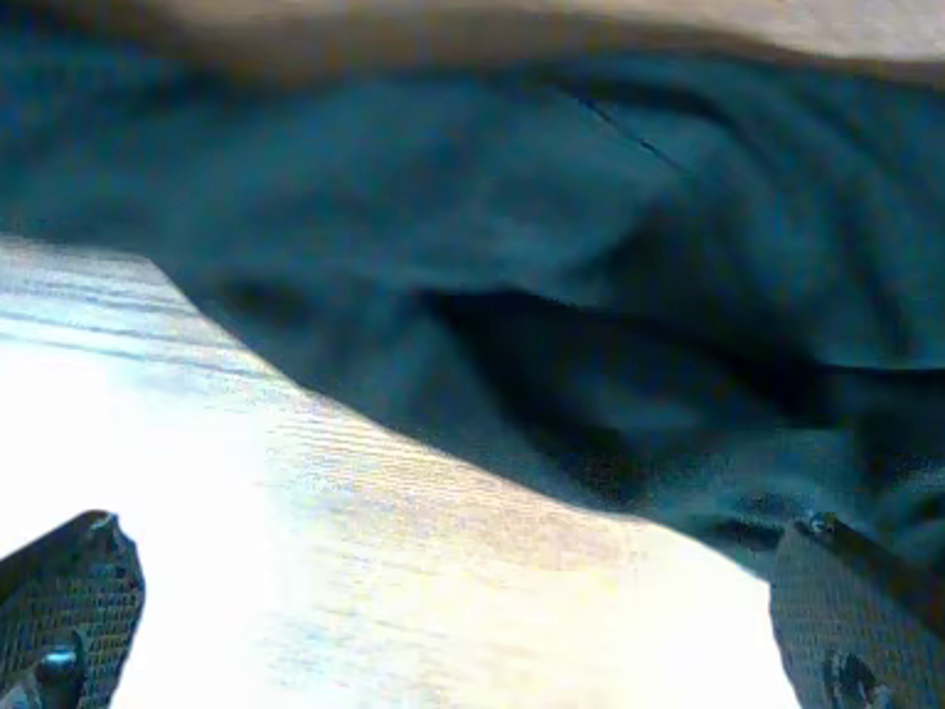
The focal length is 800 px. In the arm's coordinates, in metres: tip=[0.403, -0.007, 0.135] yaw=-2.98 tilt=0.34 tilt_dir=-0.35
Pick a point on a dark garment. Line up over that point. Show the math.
Dark garment: pixel (687, 279)
Going straight down, the gripper lands at: (602, 262)
Error right in the image: about 0.024 m
Error up in the image: about -0.003 m
Image right, in the arm's axes = (cos(yaw), sin(yaw)) = (cos(-2.98), sin(-2.98)) = (-0.987, -0.161)
Image up, in the arm's axes = (-sin(yaw), cos(yaw)) = (0.161, -0.987)
Move = error right * image right + error up * image up = 0.024 * (-0.987, -0.161) + (-0.003) * (0.161, -0.987) = (-0.024, -0.001) m
Target = tip + move = (0.403, -0.007) + (-0.024, -0.001) = (0.379, -0.008) m
Length of the move = sqrt((-0.024)^2 + (-0.001)^2) = 0.024 m
Lined up already (within 0.02 m)? 0.024 >= 0.02, so no
